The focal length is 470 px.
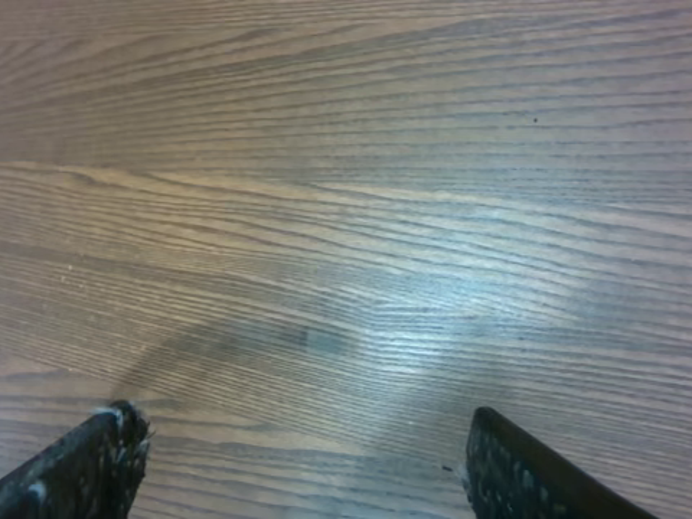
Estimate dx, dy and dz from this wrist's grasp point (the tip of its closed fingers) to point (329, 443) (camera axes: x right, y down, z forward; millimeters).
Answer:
(-4, 79, 194)

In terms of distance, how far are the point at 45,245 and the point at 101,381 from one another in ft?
0.422

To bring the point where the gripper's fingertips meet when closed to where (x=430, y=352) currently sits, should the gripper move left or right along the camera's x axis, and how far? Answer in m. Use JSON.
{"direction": "right", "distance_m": 0.057}

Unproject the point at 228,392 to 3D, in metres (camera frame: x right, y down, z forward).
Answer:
(-0.079, 0.090, 0.310)

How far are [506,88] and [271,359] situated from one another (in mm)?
229

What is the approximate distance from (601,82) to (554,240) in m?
0.099

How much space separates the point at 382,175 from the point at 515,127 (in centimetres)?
8.5

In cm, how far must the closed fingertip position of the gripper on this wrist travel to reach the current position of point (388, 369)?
19.8

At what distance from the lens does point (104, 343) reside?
1.122 ft

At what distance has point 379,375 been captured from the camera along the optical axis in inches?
11.36

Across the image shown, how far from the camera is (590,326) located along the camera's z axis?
0.871ft

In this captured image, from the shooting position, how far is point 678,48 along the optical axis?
279 mm

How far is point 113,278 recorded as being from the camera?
35.0 cm

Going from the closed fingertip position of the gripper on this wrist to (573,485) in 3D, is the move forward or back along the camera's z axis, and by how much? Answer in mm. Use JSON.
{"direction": "back", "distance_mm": 30}

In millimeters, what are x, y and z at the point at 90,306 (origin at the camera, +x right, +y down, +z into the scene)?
(-200, 37, 351)

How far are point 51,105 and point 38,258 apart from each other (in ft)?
0.459

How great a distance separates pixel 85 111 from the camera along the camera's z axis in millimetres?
387

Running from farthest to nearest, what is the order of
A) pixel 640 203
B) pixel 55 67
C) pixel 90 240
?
pixel 55 67 > pixel 90 240 > pixel 640 203

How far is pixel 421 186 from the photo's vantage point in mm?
302

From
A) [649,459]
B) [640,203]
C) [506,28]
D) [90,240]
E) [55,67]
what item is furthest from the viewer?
[55,67]

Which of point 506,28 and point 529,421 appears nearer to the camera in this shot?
point 529,421

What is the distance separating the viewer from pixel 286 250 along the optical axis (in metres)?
0.318

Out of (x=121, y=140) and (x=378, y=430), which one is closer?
(x=378, y=430)

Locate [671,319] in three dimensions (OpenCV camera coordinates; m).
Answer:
(0.170, 0.031, 0.257)

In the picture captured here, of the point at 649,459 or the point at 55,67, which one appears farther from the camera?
the point at 55,67

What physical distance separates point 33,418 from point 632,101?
0.467 meters

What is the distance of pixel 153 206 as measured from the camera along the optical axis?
351 millimetres
